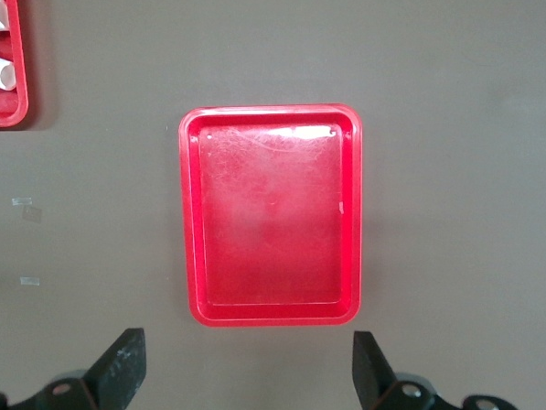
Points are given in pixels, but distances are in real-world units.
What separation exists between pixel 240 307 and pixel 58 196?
1.118 ft

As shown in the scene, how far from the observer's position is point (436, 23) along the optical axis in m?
0.514

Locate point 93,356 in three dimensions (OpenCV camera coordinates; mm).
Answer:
(-306, 258, 598)

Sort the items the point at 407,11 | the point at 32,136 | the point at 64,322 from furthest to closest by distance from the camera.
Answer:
the point at 64,322, the point at 32,136, the point at 407,11

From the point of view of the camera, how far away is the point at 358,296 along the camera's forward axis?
1.794ft

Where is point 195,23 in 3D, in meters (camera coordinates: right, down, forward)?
(-0.115, -0.268, 0.524)

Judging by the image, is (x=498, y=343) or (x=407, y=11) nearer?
(x=407, y=11)

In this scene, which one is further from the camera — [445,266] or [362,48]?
[445,266]

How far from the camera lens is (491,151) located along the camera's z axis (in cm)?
53.5

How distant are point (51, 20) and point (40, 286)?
41.8 centimetres

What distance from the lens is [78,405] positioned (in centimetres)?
9.9

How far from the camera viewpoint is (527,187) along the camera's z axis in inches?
21.26

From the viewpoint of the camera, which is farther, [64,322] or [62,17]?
[64,322]

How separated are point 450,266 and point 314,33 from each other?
0.418 m

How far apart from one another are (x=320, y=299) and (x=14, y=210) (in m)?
0.515

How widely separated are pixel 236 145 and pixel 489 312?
0.490m

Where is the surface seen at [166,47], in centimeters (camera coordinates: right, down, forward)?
(-15.8, -23.5, 53.0)

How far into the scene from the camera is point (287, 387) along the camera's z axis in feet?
1.951

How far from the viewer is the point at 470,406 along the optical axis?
9.6 centimetres

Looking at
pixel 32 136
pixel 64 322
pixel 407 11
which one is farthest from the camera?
pixel 64 322

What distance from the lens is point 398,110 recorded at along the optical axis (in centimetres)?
53.1

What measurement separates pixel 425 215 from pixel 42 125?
61.3 centimetres

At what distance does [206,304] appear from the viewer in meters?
0.568
